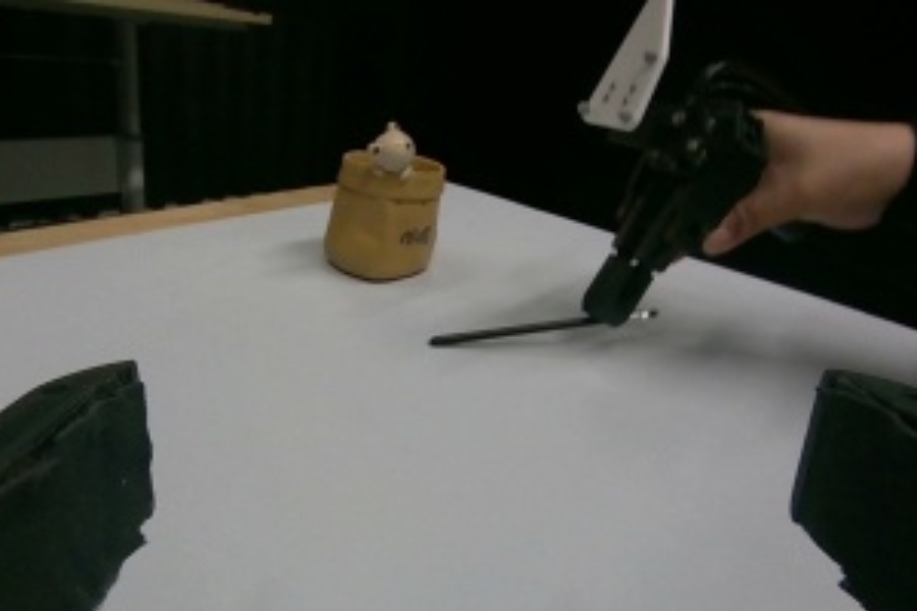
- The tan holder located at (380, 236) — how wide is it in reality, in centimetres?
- around 7.4 cm
